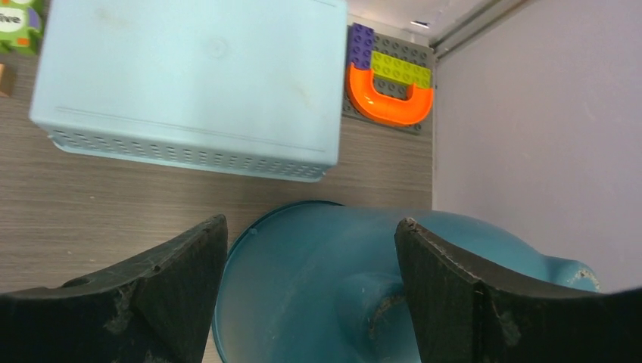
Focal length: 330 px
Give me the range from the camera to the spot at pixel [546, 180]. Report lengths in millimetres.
approximately 359mm

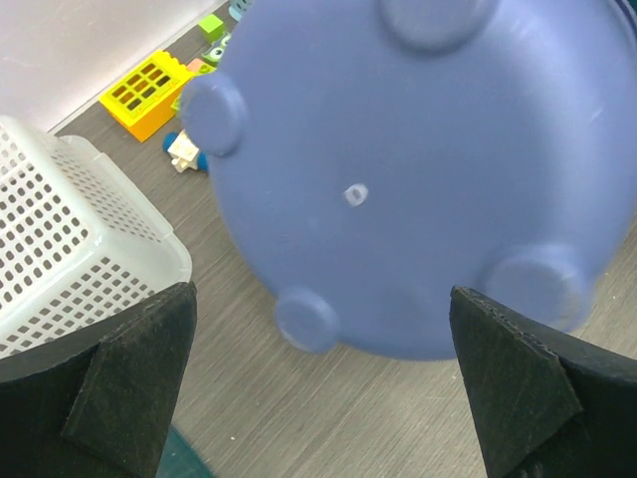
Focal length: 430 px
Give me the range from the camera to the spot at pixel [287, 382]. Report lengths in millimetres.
approximately 402mm

